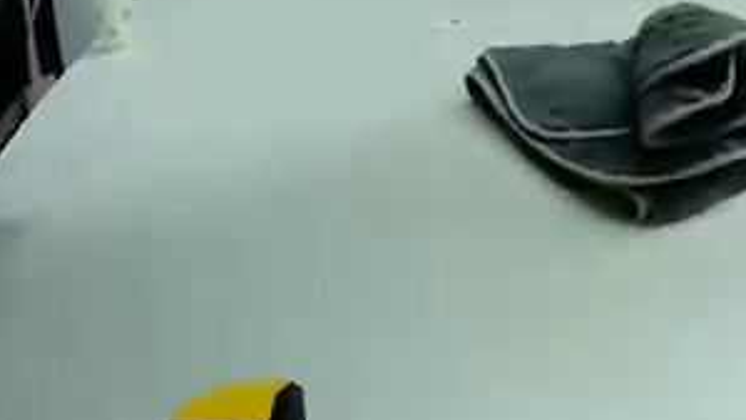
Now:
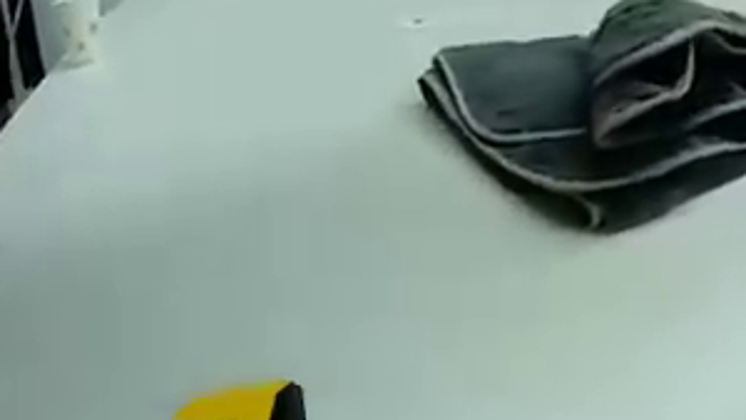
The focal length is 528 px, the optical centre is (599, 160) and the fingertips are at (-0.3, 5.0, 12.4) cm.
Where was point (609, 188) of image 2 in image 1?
[655, 184]
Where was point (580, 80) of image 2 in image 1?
[623, 84]
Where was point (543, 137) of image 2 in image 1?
[591, 136]
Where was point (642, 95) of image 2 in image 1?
[688, 99]
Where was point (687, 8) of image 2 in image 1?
[724, 20]
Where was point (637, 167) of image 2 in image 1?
[680, 166]
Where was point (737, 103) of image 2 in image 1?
out of view
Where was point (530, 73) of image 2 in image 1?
[575, 75]
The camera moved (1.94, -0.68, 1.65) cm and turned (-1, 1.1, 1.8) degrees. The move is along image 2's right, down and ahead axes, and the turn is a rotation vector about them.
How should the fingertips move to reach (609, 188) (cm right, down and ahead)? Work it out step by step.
Match in image 1: (655, 184)
Lens distortion: small
Corrected for the turn = (655, 184) rotated by (1, -1.1, -1.8) degrees = (645, 173)
Parallax in x = 645 - 609 = 36 px
Pixels from centre = 645 - 599 = 46 px
Depth = (focal length * move right - pixels from centre * move ahead) / parallax = (528 * 1.94 - 46 * 1.65) / 36 = (1024.32 - 75.9) / 36 = 948.42 / 36 = 26.3 cm
Right of the camera = (x - centre x) * depth / focal length = (609 - 599) * 26.3 / 528 = 0.5 cm
Down from the camera = (y - centre y) * depth / focal length = (188 - 160) * 26.3 / 528 = 1.4 cm
Offset = (right, down, depth) - fingertips = (0.5, 1.4, 26.3) - (-0.3, 5.0, 12.4) = (0.8, -3.6, 13.9) cm
Is that point where the fingertips would close? no
